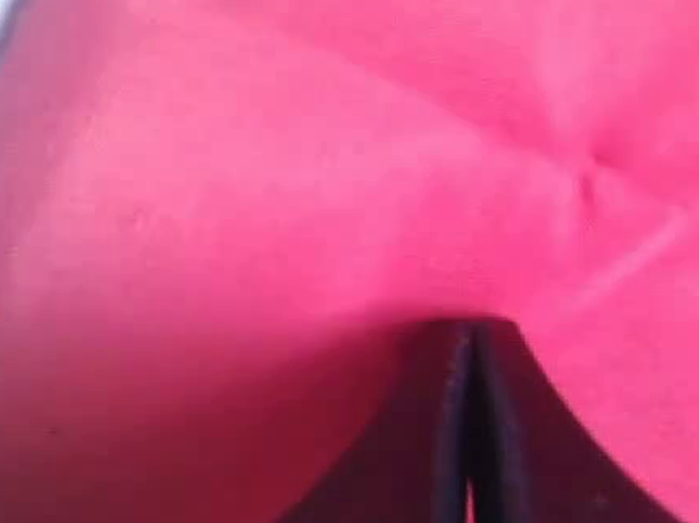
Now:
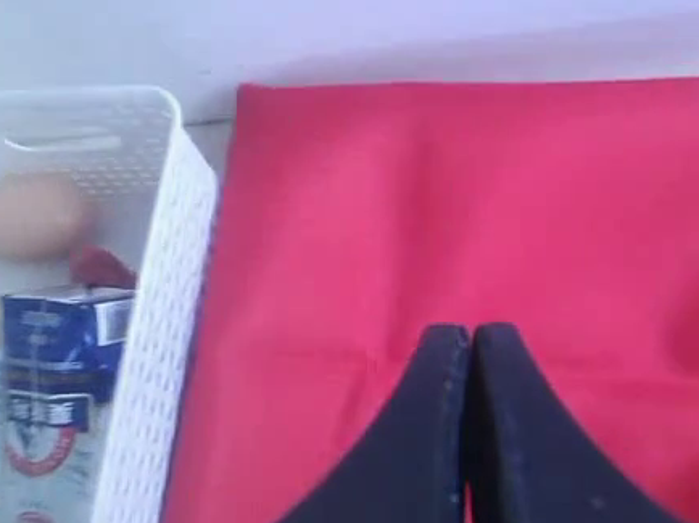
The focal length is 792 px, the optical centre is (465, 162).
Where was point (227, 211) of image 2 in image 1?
out of view
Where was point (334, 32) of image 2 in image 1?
out of view
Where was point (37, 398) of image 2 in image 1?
out of view
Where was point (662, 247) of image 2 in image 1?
out of view
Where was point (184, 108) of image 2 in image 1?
out of view
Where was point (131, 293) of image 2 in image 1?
out of view
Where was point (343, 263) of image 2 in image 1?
out of view
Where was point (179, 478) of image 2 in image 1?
out of view
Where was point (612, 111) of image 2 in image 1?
out of view
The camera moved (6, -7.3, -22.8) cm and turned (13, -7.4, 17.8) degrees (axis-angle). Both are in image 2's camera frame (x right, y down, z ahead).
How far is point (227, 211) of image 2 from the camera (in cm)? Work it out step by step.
Match in image 1: out of view, so can't triangulate
Depth ≈ 34.8 cm
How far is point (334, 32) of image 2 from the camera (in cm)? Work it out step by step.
Match in image 1: out of view, so can't triangulate
Depth ≈ 34.3 cm
